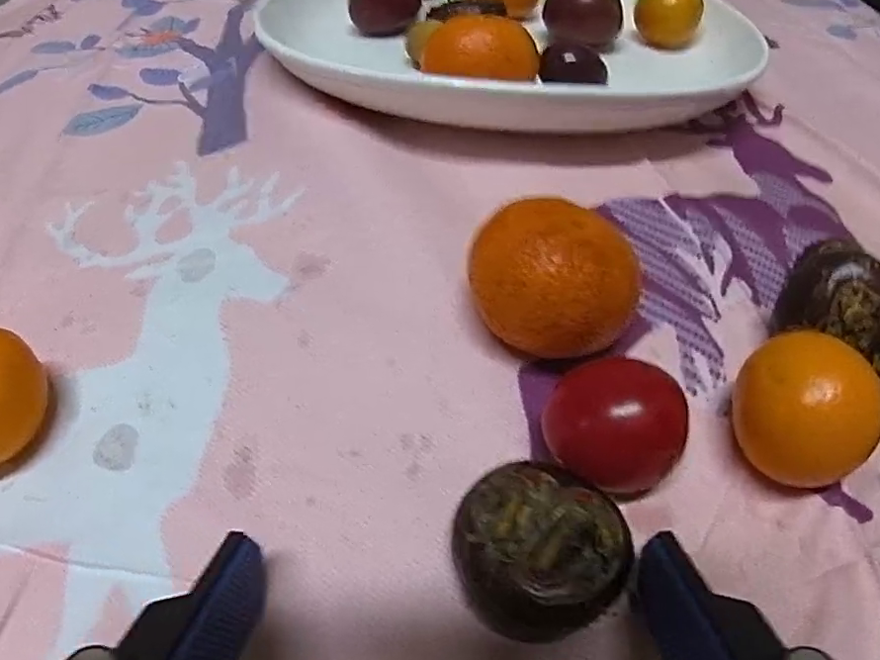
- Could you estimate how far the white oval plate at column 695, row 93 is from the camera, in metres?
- around 0.188 metres
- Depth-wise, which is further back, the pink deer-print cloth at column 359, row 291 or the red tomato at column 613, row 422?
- the pink deer-print cloth
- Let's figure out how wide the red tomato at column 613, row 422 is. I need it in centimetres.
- around 3.1 centimetres
